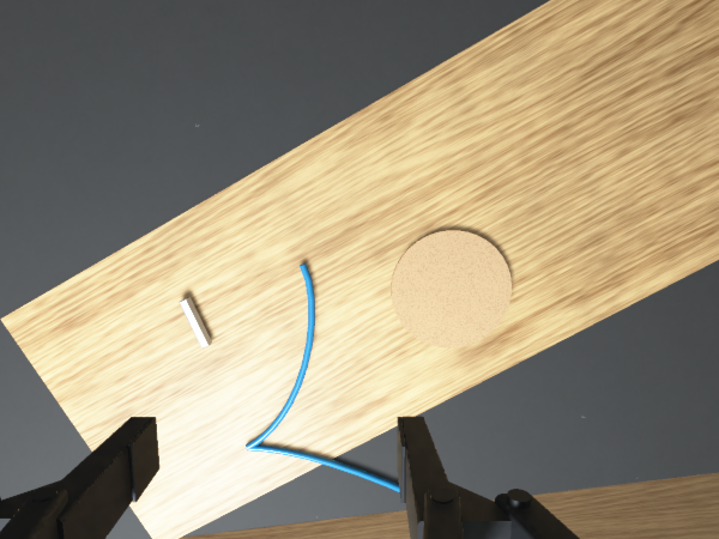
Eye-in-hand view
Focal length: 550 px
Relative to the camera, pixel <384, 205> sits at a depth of 17 in.
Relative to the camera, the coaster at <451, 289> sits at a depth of 17 in.
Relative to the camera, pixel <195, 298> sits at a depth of 17 in.
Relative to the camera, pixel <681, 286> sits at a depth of 17 in.
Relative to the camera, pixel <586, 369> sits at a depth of 18 in.
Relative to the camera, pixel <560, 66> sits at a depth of 16 in.
